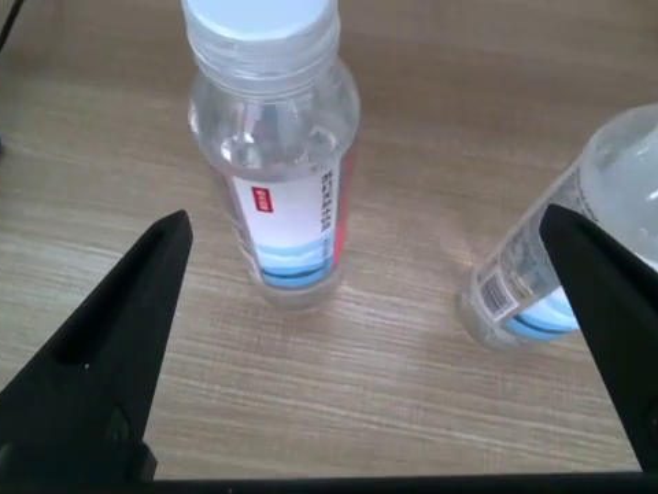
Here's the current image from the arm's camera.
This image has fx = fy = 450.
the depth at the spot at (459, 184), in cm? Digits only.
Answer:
32.0
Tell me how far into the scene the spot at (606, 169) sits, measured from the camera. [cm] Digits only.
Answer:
13.9
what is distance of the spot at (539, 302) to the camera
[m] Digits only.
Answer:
0.197
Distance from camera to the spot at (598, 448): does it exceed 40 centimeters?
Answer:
No.
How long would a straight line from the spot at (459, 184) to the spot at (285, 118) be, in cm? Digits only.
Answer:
21.2
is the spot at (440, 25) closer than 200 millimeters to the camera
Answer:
No.
